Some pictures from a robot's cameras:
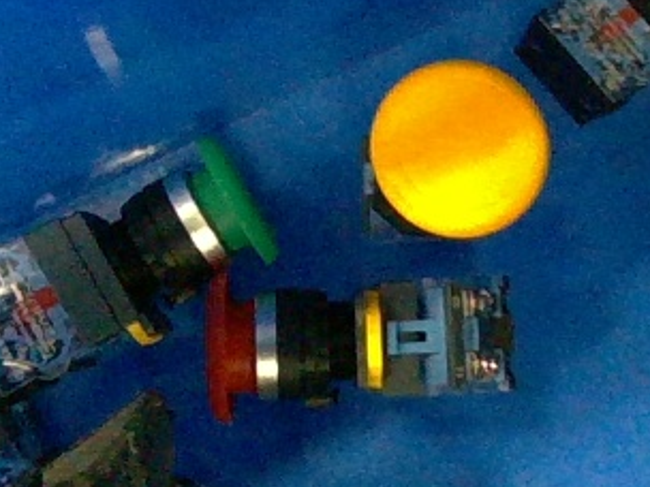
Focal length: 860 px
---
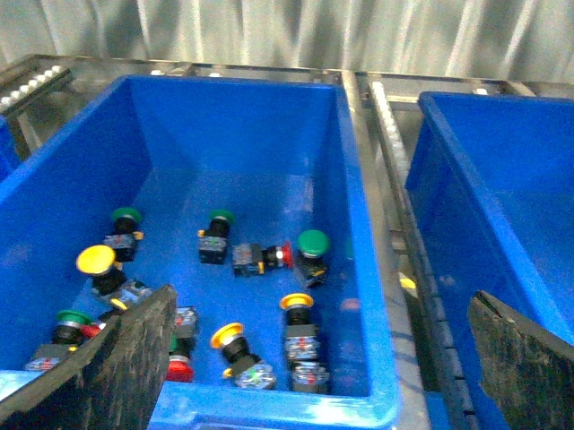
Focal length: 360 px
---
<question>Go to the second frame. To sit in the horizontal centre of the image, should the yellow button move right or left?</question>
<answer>Right</answer>
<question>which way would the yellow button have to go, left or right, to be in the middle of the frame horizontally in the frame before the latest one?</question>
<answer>Left</answer>
